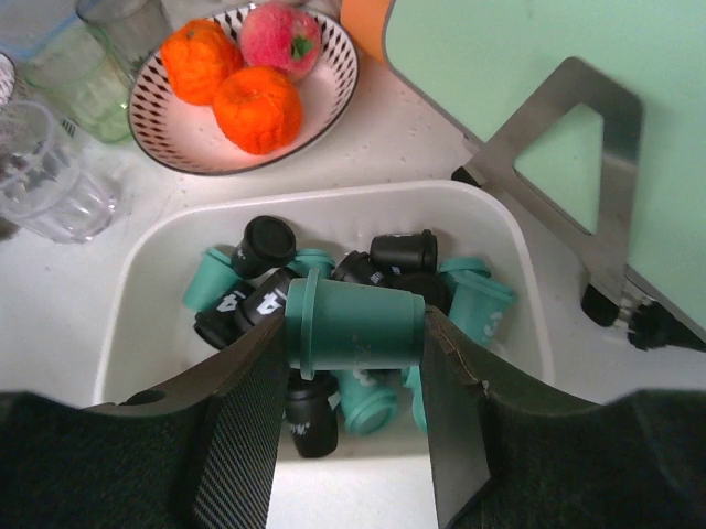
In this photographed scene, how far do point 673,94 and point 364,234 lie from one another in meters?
0.188

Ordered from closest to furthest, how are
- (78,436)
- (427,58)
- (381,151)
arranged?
(78,436)
(427,58)
(381,151)

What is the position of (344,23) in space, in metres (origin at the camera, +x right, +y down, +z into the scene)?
(-0.010, -0.211, 0.373)

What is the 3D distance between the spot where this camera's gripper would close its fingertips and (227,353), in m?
0.053

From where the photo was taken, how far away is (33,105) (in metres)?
0.312

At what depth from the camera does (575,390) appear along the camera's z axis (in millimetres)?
265

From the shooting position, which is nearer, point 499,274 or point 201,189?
point 499,274

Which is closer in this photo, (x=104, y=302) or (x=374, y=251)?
(x=374, y=251)

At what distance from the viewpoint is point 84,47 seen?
37.6cm

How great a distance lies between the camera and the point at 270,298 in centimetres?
26.1

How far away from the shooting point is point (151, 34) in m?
0.393

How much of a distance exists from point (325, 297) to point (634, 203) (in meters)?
0.173

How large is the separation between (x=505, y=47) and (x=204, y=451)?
0.902 feet

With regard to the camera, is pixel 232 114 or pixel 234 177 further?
pixel 234 177

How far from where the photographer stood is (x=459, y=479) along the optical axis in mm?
85

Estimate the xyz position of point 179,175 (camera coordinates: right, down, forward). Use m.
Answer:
(-0.156, -0.081, 0.380)

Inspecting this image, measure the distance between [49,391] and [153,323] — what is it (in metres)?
0.101

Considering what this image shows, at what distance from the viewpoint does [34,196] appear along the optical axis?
11.91 inches

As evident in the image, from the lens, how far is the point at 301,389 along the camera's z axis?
0.236 metres

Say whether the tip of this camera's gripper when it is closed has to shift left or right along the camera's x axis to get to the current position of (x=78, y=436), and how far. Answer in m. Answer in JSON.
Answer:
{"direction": "left", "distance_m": 0.022}

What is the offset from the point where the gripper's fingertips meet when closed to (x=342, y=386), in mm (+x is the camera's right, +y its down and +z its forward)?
(-2, 51, 103)

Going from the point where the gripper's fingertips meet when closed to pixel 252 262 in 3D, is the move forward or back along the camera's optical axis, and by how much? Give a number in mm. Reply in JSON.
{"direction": "forward", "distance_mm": 129}

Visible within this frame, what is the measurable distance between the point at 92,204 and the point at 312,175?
0.179m

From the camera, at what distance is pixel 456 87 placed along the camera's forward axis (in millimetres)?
295

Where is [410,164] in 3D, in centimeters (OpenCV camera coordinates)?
(4.4, -8.4, 35.4)

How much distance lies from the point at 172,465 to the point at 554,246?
302 millimetres

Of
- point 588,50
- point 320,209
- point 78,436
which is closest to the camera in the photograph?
point 78,436
